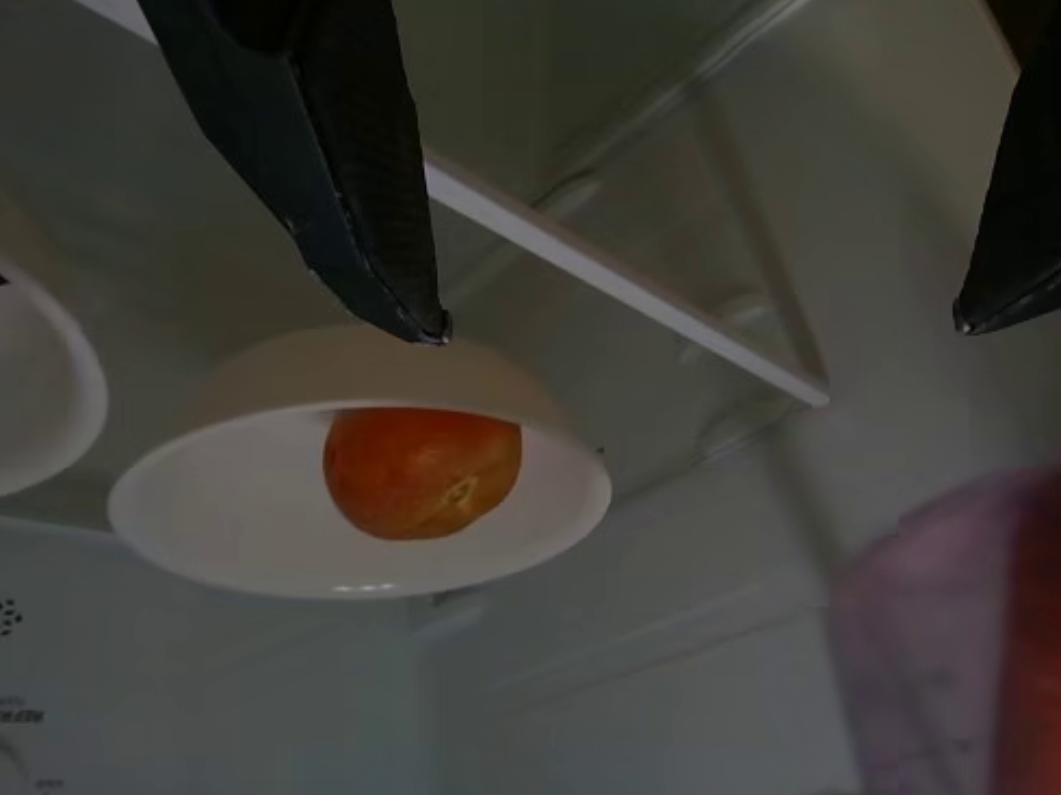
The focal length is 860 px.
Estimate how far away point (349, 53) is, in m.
0.073
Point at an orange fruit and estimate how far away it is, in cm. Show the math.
Location: (421, 473)
Endpoints: (323, 474), (518, 474)
Size in pixels = 518 - 323 = 195 px
True size ≈ 6.3 cm
Depth = focal length * true size / size in pixels = 860 * 6.3 / 195 = 27.8 cm
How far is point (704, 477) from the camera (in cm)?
41.8
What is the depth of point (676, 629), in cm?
41.2
